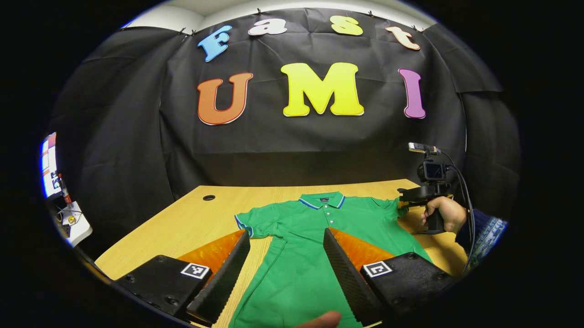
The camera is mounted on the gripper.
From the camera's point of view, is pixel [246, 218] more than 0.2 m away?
Yep.
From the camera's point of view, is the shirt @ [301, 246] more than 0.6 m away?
Nope.
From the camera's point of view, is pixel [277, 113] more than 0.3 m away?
Yep.
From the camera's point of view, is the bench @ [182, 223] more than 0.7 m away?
Nope.
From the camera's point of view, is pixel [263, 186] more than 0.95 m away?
Nope.
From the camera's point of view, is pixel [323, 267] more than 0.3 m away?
Nope.
